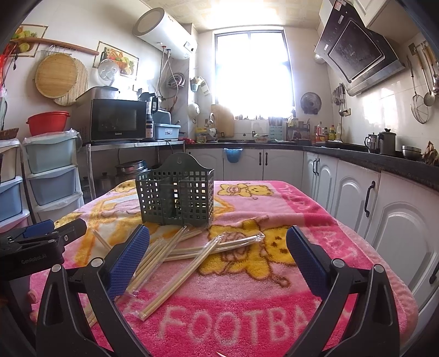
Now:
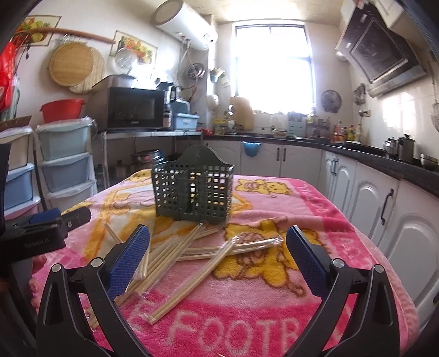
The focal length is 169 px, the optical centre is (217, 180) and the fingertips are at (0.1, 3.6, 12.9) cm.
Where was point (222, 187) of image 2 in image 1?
[203, 190]
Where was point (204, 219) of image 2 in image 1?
[188, 222]
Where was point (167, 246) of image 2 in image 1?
[154, 248]
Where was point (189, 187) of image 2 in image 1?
[172, 193]
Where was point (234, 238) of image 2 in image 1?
[216, 238]
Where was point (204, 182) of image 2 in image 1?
[186, 187]
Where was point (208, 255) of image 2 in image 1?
[192, 254]
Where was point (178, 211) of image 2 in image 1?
[162, 216]
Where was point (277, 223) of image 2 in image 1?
[258, 222]
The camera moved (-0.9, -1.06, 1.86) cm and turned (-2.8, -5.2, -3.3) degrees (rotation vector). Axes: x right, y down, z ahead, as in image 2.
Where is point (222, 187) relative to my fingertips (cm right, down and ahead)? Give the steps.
In image 1: (203, 190)
Lens distortion: small
Corrected for the turn = (203, 190) rotated by (2.8, 5.2, 3.3) degrees = (218, 181)
Disparity in y = 181 − 187 = -6 px, too small to triangulate
Depth ≈ 32.6 cm
Right of the camera ≈ 0.9 cm
Down from the camera ≈ 1.2 cm
From the fingertips = (right, down, depth) − fingertips = (0.9, 1.2, 32.6) − (0.1, 3.6, 12.9) = (0.8, -2.4, 19.7) cm
Would closing now pinch that exact spot? no
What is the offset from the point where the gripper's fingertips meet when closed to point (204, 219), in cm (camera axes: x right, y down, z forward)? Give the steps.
In image 1: (188, 222)
Lens distortion: small
Corrected for the turn = (188, 222) rotated by (2.8, 5.2, 3.3) degrees = (202, 212)
Disparity in y = 212 − 219 = -7 px, too small to triangulate
Depth ≈ 35.3 cm
Right of the camera ≈ -2.9 cm
Down from the camera ≈ 8.3 cm
From the fingertips = (right, down, depth) − fingertips = (-2.9, 8.3, 35.3) − (0.1, 3.6, 12.9) = (-3.0, 4.7, 22.4) cm
Would closing now pinch that exact spot? no
